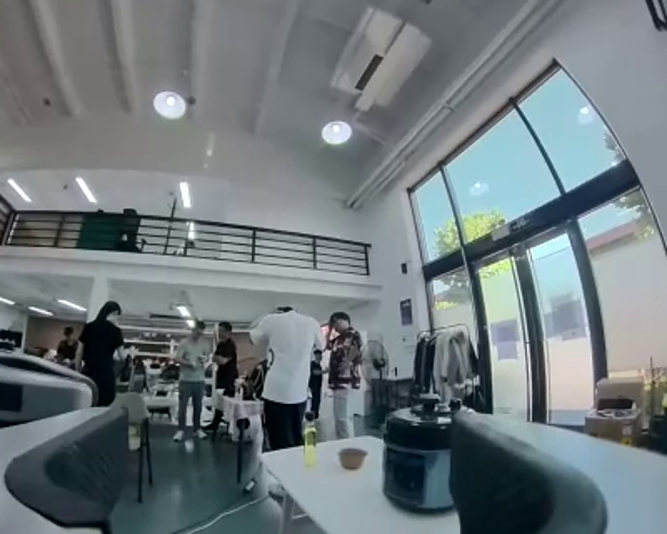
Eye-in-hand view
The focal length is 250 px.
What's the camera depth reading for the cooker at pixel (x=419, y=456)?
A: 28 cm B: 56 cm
B
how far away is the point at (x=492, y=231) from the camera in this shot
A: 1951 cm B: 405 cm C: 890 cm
B
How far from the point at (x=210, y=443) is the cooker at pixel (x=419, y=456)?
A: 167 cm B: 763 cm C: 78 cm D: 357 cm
D
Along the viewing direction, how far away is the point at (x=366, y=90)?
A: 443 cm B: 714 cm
A
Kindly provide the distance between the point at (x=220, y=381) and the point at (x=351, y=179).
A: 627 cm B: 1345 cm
A
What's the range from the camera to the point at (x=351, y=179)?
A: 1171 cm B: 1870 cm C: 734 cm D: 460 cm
C
